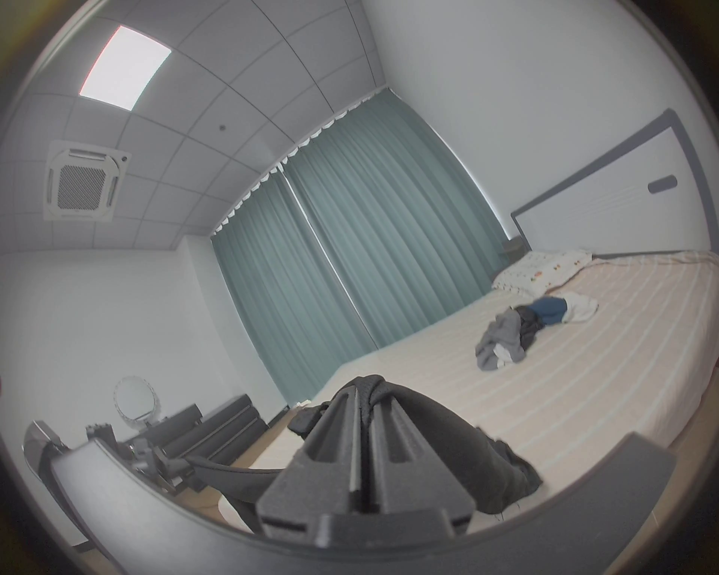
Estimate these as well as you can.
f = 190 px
How far from the surface at (433, 334) is the surface at (271, 288) in meters? -> 1.95 meters
Roughly how far is the surface at (205, 277) from the surface at (409, 326) in the actual scene in meters? -> 2.74 meters
If you stretched a string from the surface at (507, 298) straight to the surface at (218, 343), how long would it be in meters? -> 3.03 meters
For this image, is the camera closer to the surface at (433, 334) or not, when compared with the surface at (218, 343)? -> yes
Need the closer of the surface at (507, 298) and the surface at (309, 216) to the camera. -> the surface at (507, 298)
the depth at the surface at (205, 277) in meters? -> 2.28 meters
Compute the depth of the surface at (271, 288) in camera coordinates. In meters, please. -> 2.33 meters
